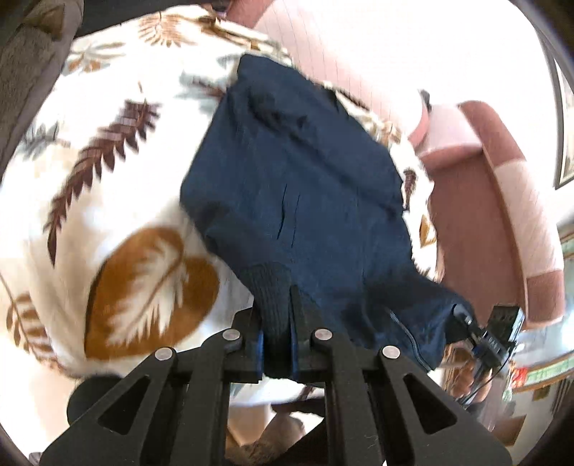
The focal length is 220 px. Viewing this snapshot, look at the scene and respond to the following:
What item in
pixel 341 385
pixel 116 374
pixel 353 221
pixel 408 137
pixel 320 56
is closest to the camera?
pixel 341 385

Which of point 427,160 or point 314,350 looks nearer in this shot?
point 314,350

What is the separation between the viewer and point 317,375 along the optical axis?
63mm

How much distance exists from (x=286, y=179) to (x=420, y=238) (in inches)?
19.65

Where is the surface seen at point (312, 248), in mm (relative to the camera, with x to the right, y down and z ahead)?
(41, 16, 254)

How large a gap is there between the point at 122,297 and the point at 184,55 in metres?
0.356

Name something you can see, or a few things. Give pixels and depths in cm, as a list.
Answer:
- navy jacket (298,186): 27.1 cm

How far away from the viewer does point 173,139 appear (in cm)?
20.2

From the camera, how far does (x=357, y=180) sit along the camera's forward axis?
0.366 meters

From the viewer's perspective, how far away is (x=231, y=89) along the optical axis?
26.5cm

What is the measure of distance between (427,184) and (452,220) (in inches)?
8.30

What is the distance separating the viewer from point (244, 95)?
10.60 inches

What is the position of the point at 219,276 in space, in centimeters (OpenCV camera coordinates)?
(-5.4, 3.9, 19.9)

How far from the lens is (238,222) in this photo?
5.54 inches

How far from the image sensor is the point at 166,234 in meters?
0.178

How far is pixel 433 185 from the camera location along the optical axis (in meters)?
0.647

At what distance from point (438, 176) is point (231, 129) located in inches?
36.92

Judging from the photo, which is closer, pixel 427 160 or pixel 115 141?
pixel 115 141
